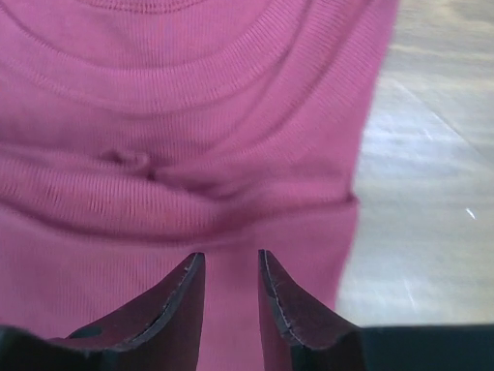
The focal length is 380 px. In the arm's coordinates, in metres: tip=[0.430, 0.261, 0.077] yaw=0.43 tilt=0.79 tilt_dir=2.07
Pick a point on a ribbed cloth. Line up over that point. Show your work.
Ribbed cloth: pixel (130, 123)
Spot straight below the gripper: (237, 246)
Gap right in the picture ≈ -0.050 m
Gap up in the picture ≈ 0.058 m
Picture right, in the arm's axes = (cos(yaw), sin(yaw)) = (cos(0.43), sin(0.43)) = (0.909, 0.417)
Picture up, in the arm's axes = (-sin(yaw), cos(yaw)) = (-0.417, 0.909)
Move = gap right · picture right + gap up · picture up = -0.050 · (0.909, 0.417) + 0.058 · (-0.417, 0.909) = (-0.070, 0.032) m
Goal = tip + move = (0.430, 0.261) + (-0.070, 0.032) = (0.360, 0.293) m
Distance to move = √((-0.070)² + 0.032²) = 0.077 m
Lined up before moving (within 0.02 m)? 0.077 ≥ 0.02, so no
